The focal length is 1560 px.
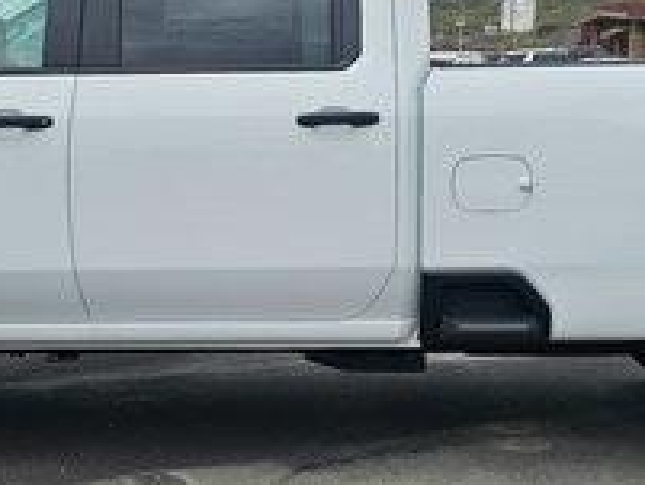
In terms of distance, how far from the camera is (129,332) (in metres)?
5.28

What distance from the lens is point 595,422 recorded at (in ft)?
21.2

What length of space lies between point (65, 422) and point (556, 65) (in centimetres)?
253

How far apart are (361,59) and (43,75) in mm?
1057

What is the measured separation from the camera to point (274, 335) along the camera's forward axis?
5.29m

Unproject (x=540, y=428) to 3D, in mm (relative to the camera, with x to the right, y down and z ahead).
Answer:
(886, 757, 6350)

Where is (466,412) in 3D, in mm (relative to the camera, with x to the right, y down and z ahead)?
(610, 720, 6602)

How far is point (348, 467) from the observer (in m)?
5.71

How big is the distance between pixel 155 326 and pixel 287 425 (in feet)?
3.99

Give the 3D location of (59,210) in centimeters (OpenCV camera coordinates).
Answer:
(-87, -11, 514)

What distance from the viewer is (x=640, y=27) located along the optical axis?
49.0 m

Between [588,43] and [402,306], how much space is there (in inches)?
1782

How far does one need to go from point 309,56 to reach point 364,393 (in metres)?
2.18

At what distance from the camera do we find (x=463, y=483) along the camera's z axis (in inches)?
218

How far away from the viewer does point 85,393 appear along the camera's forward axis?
22.5 feet

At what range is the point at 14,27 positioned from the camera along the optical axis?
5.23m

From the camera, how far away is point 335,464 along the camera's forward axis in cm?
575
